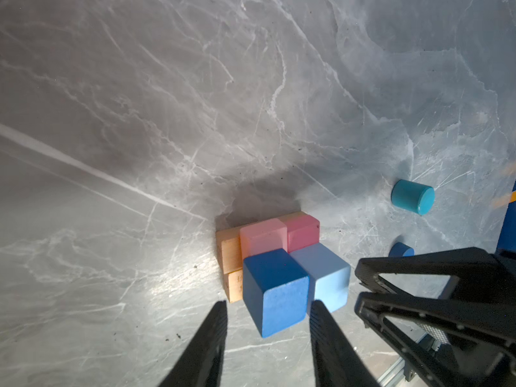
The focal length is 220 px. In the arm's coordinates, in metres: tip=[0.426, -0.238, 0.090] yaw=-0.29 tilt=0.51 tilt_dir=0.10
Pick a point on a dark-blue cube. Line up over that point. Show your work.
Dark-blue cube: pixel (275, 288)
Where the gripper would land: (225, 247)
Error right in the picture ≈ 0.014 m
Error up in the picture ≈ -0.003 m
Picture right, in the arm's axes = (cos(yaw), sin(yaw)) = (cos(-0.29), sin(-0.29)) = (0.958, -0.286)
Picture up, in the arm's axes = (-sin(yaw), cos(yaw)) = (0.286, 0.958)
Move = error right × picture right + error up × picture up = 0.014 × (0.958, -0.286) + (-0.003) × (0.286, 0.958) = (0.013, -0.007) m
New position = tip + move = (0.426, -0.238) + (0.013, -0.007) = (0.439, -0.245) m
Distance to move = √(0.013² + (-0.007)²) = 0.015 m
Lined up before moving (within 0.02 m)? 0.015 < 0.02, so yes
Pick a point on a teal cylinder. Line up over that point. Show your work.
Teal cylinder: pixel (411, 196)
Where the gripper would land: (225, 247)
Error right in the picture ≈ 0.200 m
Error up in the picture ≈ 0.007 m
Picture right, in the arm's axes = (cos(yaw), sin(yaw)) = (cos(-0.29), sin(-0.29)) = (0.958, -0.286)
Picture up, in the arm's axes = (-sin(yaw), cos(yaw)) = (0.286, 0.958)
Move = error right × picture right + error up × picture up = 0.200 × (0.958, -0.286) + 0.007 × (0.286, 0.958) = (0.194, -0.050) m
New position = tip + move = (0.426, -0.238) + (0.194, -0.050) = (0.620, -0.288) m
Distance to move = √(0.194² + (-0.050)²) = 0.200 m
Lined up before moving (within 0.02 m)? 0.200 ≥ 0.02, so no
